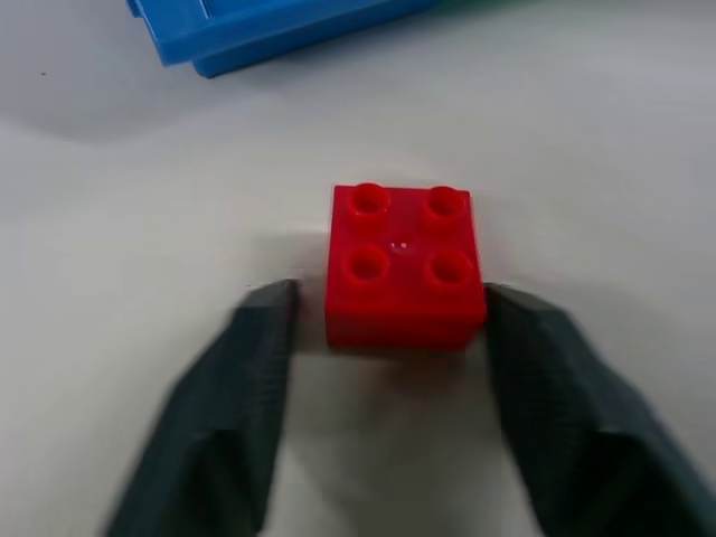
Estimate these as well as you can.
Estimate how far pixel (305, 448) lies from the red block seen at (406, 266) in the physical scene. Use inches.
Around 1.6 in.
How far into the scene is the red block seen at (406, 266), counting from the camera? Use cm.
Around 8.7 cm.
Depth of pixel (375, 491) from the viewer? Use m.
Around 0.083 m.
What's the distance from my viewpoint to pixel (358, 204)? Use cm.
Around 9.7 cm.
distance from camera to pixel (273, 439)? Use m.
Around 0.075 m.
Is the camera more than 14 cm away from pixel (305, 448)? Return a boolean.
False
